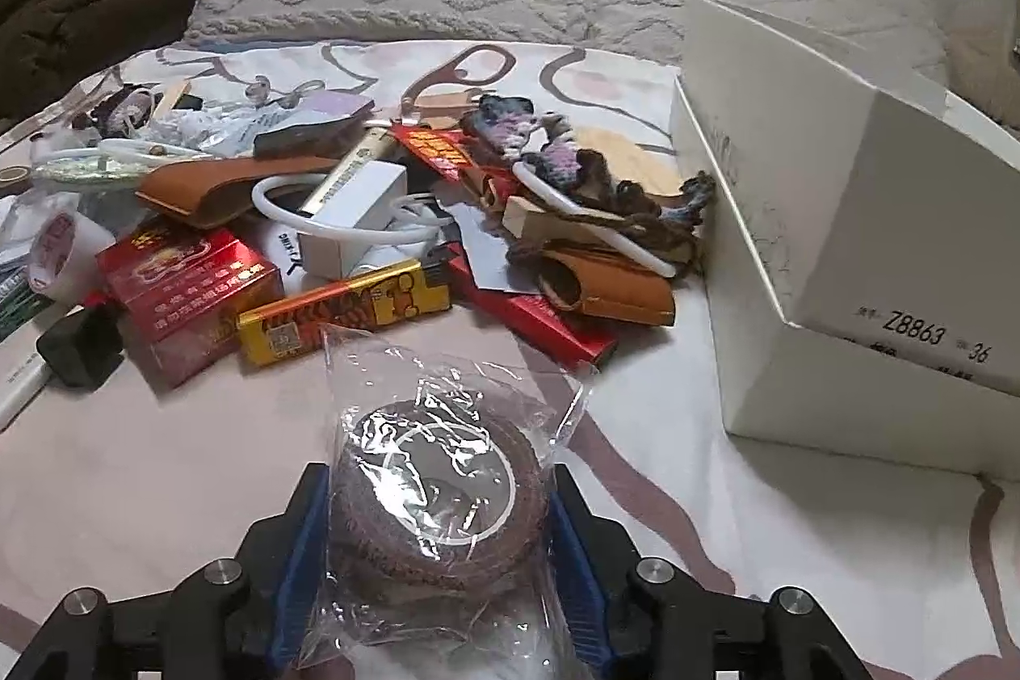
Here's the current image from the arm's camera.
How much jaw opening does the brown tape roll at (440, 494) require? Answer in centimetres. 4.3 centimetres.
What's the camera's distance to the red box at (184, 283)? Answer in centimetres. 16.7 centimetres.
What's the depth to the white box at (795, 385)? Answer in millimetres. 121 millimetres.
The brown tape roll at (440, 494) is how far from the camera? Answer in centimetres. 9.5 centimetres.
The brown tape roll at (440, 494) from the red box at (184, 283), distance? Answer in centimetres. 13.0 centimetres.
